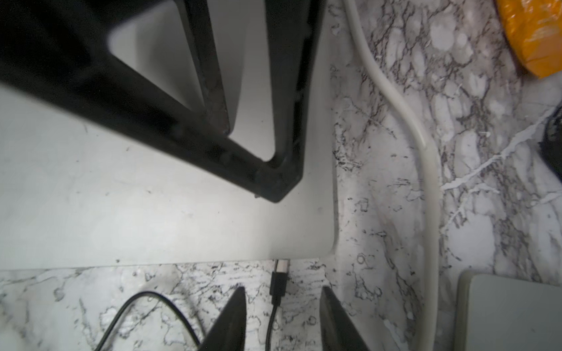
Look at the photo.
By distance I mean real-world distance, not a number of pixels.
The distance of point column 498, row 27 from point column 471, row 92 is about 6.4 cm.
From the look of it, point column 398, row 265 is 14.7 cm from the camera.
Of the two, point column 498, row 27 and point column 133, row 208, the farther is point column 498, row 27.
